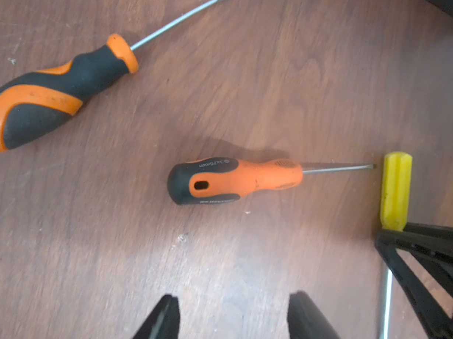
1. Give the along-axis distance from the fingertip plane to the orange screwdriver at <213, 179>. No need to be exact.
54mm
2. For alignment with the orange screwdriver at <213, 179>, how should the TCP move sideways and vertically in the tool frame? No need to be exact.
Left by 12mm and up by 19mm
